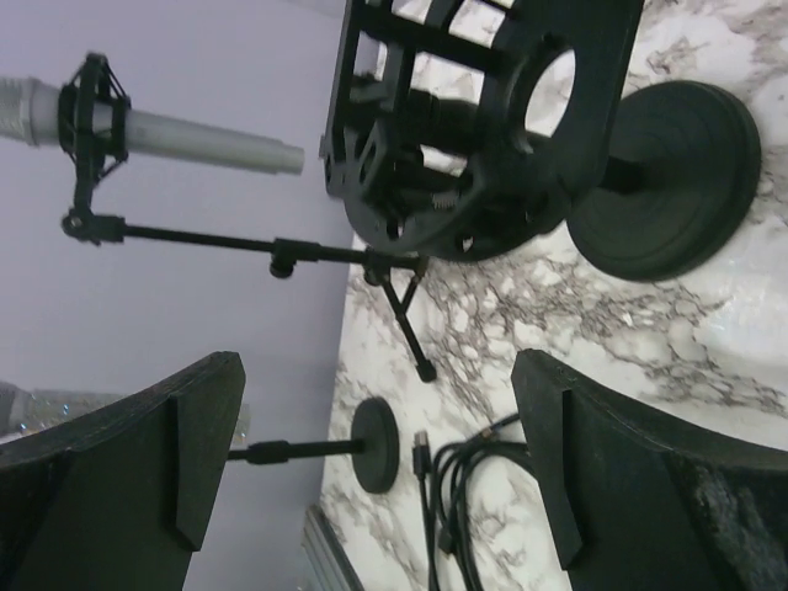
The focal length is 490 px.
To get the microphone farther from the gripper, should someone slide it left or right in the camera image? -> left
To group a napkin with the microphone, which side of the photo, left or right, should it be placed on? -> left
